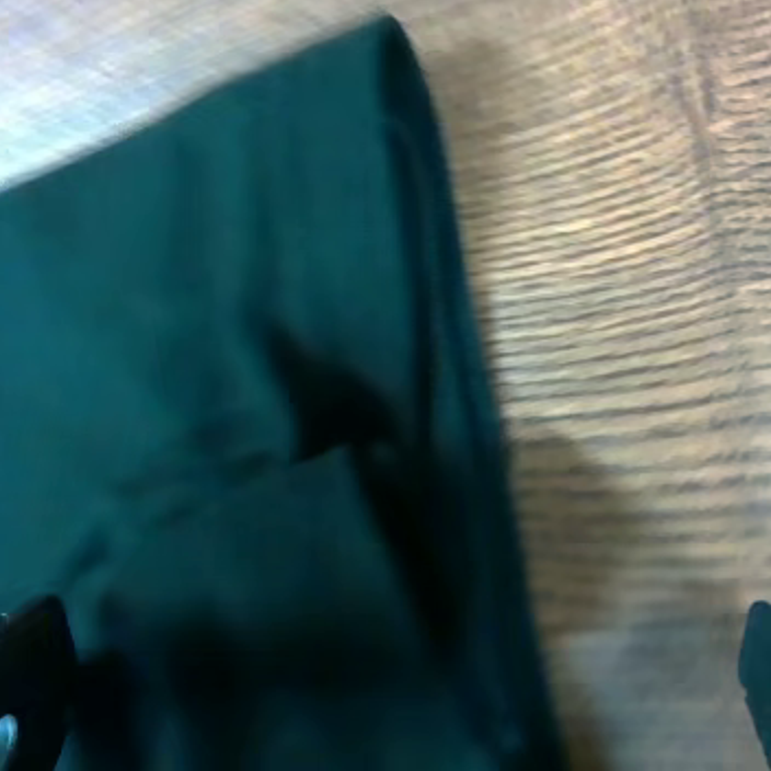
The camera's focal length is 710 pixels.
Sideways distance, fingertips to the dark cloth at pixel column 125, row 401? I need it in cm. Number only. Positive means right. -5.8
Please estimate how far the dark cloth lies ahead of the gripper tips along its pointing axis. I need it in cm. Number only. 5.2
